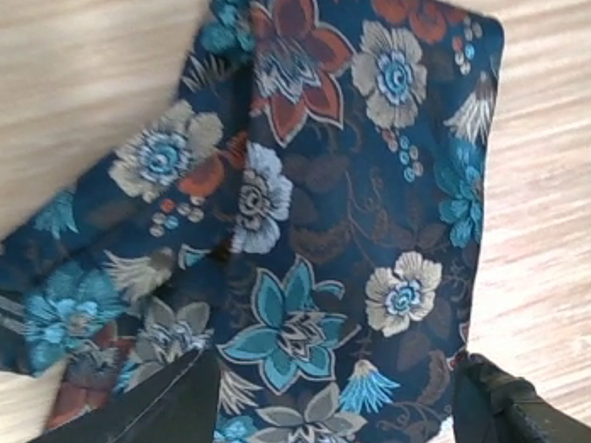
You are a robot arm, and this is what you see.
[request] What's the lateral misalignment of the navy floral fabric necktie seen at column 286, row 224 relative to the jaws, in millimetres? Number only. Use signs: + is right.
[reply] -12
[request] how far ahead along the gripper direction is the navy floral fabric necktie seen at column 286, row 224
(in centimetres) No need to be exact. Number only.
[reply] 4
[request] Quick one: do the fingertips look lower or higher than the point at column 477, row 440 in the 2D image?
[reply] higher
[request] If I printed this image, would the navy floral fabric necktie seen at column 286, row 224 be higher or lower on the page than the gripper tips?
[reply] higher
